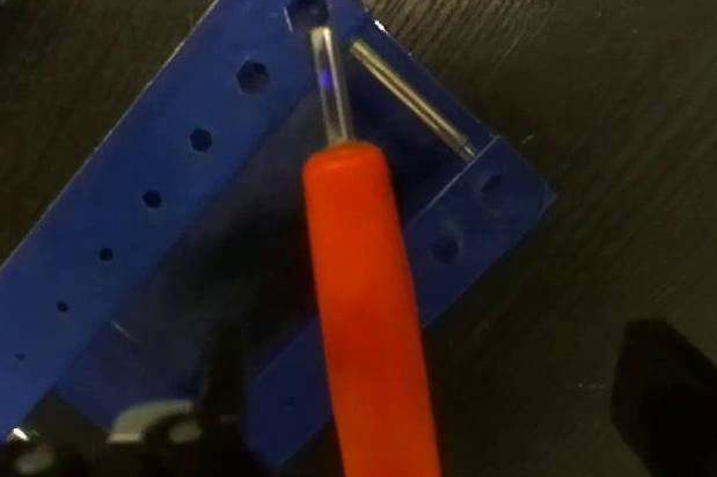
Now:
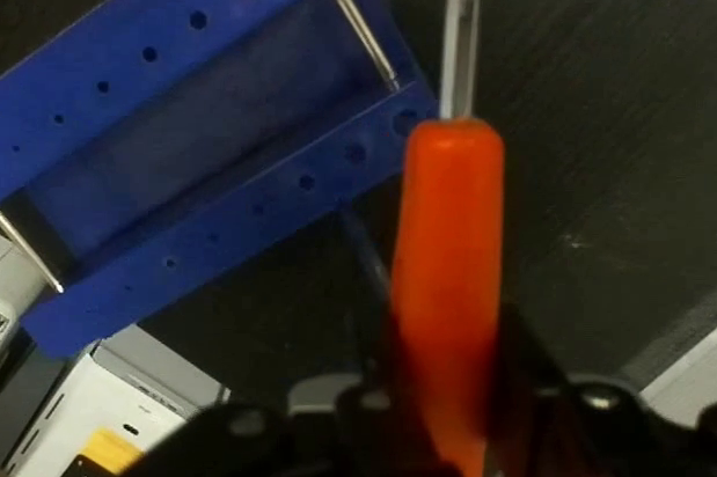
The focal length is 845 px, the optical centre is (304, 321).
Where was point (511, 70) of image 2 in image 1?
[606, 209]
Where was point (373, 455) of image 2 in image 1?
on the gripper
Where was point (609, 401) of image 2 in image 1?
on the gripper
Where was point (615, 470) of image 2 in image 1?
on the gripper
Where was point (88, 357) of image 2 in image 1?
out of view
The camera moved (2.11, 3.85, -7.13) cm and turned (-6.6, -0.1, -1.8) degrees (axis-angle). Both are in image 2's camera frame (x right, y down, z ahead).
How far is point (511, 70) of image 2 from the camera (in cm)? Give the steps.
Same point in image 1: (606, 209)
Lens distortion: small
With the camera's turn undone = (606, 209) rotated by (6.6, 0.1, 1.8) degrees = (619, 118)
Parallax in x = 619 - 511 = 108 px
Pixels from centre = 619 - 304 = 315 px
Depth = (focal length * move right - pixels from centre * move ahead) / parallax = (845 * 2.11 - 315 * (-7.13)) / 108 = (1782.95 - (-2245.95)) / 108 = 4028.9 / 108 = 37.3 cm
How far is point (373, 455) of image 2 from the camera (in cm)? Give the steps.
Same point in image 1: it moves with the camera, so can't triangulate
Estimated depth ≈ 11.4 cm
